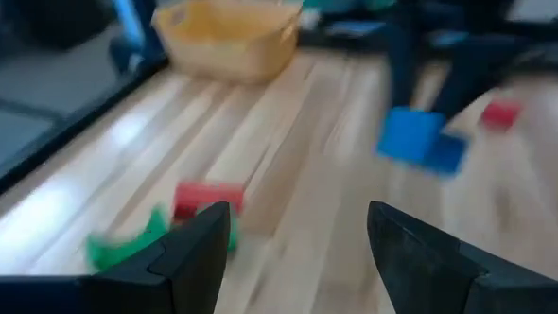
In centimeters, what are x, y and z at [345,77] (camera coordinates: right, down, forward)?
(9.8, -11.8, 45.7)

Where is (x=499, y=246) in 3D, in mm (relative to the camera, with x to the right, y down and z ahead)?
(175, 71, 242)

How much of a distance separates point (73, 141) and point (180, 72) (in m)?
0.19

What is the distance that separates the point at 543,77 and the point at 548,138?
15.7cm

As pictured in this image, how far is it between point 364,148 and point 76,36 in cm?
332.5

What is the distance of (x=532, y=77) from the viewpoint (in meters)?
0.44

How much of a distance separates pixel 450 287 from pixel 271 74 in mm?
416

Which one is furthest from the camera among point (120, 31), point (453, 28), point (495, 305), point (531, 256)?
point (120, 31)

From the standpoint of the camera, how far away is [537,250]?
238mm

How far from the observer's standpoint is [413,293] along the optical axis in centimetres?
7.9

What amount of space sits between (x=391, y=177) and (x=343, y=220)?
0.07 meters

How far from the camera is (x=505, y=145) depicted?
33.4 cm

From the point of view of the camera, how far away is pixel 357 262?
0.772ft

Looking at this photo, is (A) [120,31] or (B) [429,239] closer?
(B) [429,239]

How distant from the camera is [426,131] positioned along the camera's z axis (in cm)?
18.3

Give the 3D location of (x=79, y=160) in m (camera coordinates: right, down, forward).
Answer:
(-0.222, 0.004, 0.336)

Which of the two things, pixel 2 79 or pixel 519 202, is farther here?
pixel 2 79

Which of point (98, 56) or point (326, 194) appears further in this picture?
point (98, 56)

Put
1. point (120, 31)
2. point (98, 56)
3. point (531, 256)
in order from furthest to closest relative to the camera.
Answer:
point (120, 31)
point (98, 56)
point (531, 256)

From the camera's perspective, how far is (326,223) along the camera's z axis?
26.3 cm

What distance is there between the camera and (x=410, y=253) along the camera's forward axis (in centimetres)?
8.0

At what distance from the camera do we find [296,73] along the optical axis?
0.47 m

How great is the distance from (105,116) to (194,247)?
395 millimetres
